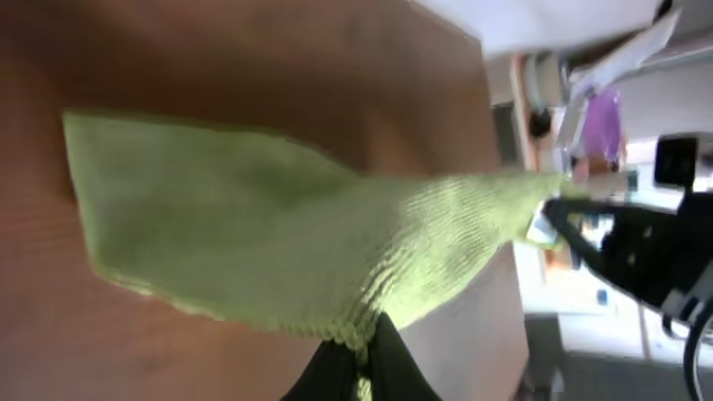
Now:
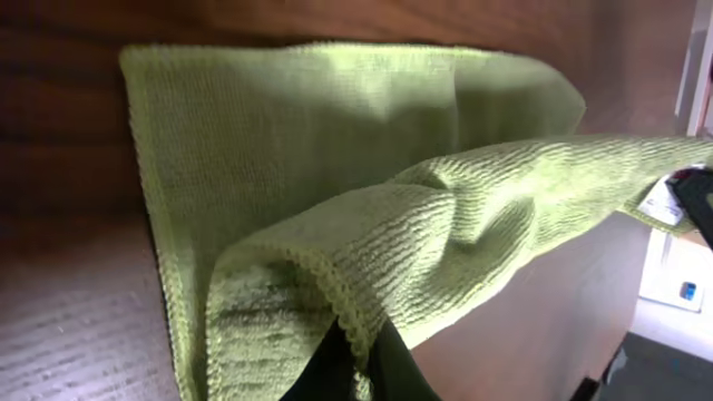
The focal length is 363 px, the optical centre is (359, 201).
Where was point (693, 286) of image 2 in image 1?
[605, 293]
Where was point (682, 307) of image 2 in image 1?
[601, 314]
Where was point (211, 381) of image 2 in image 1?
out of view
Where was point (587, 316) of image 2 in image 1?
[462, 371]
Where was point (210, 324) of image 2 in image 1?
out of view
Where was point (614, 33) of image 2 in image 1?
[400, 159]
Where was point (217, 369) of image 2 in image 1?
out of view
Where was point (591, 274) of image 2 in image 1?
[450, 335]
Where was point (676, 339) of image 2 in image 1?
[606, 344]
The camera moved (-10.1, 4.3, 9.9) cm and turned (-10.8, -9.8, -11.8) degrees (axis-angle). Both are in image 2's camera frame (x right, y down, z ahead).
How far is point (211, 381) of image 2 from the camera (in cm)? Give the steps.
Same point in image 1: out of view, so can't triangulate
Depth by eye ≈ 10.9 cm
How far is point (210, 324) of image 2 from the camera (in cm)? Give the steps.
Same point in image 1: out of view, so can't triangulate
Depth by eye ≈ 10.4 cm
